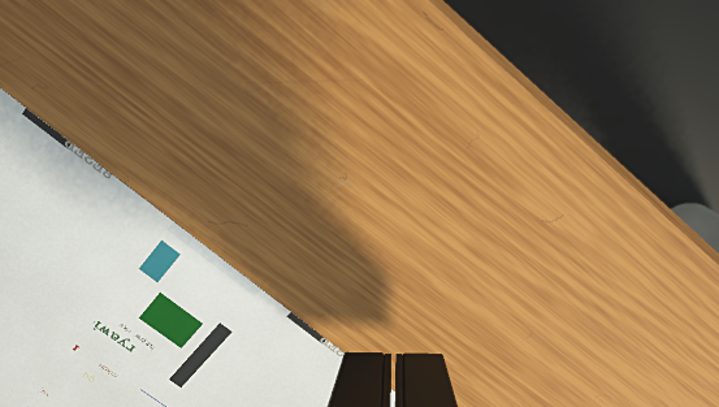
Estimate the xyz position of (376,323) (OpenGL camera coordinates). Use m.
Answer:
(0.004, -0.030, -0.133)

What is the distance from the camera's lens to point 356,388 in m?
0.107

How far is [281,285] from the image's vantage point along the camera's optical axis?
0.433 ft

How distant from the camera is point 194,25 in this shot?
0.115 metres

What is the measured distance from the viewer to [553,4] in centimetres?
68.1

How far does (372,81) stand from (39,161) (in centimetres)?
7.9

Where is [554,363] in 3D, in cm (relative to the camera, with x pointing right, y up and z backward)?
(5.0, -4.1, -13.1)

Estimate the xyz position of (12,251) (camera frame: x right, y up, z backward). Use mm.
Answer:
(-85, -12, -136)

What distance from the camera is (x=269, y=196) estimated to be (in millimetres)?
125

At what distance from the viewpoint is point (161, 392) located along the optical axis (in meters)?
0.145

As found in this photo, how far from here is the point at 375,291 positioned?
0.130m

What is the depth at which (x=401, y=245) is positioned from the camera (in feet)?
0.412

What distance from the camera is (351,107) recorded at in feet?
0.384
